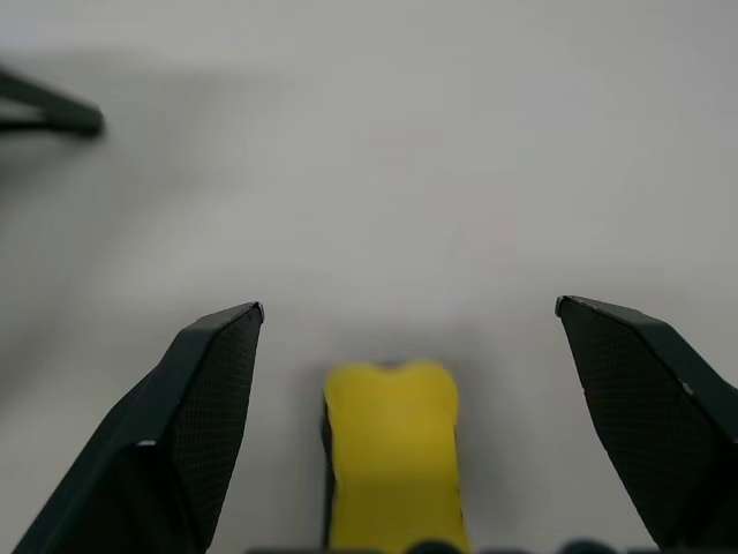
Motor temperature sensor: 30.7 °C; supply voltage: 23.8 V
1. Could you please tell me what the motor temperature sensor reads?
The motor temperature sensor reads 30.7 °C.
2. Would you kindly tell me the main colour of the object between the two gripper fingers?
It is mainly yellow.
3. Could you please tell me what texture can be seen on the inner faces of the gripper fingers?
The inner faces have a fine, grid-like texture.
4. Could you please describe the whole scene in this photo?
Two dark gripper fingers reach in from the lower left and lower right, over a plain pale grey surface. Between them, at the bottom of the view, is a slightly blurry yellow object with a dark edge along one side. Part of another dark, blurry object shows at the upper left.
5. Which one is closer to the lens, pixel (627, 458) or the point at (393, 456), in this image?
pixel (627, 458)
